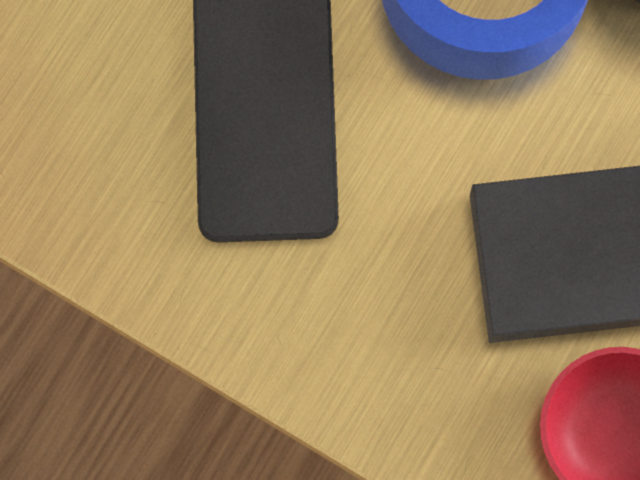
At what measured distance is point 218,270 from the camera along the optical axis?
0.951 meters

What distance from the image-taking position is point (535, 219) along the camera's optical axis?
36.58 inches

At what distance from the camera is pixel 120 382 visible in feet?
5.218

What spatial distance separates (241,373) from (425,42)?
0.192m

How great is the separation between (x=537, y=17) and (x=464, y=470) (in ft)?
0.750

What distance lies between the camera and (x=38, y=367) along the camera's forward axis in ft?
5.230

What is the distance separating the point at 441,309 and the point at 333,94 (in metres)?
0.124

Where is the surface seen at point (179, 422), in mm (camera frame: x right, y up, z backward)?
(-119, -155, -1583)

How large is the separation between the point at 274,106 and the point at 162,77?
0.204ft

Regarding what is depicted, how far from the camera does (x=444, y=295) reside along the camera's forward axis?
947 millimetres

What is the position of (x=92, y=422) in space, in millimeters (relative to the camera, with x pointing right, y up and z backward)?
(-194, -155, -1584)

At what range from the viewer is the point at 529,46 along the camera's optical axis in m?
0.924

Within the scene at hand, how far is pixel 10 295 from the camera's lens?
63.26 inches

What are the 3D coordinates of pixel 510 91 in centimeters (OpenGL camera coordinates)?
(9.9, 7.7, -96.8)

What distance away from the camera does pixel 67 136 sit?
3.171ft

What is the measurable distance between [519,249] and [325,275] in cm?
10.0

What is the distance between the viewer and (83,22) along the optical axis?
0.979 metres
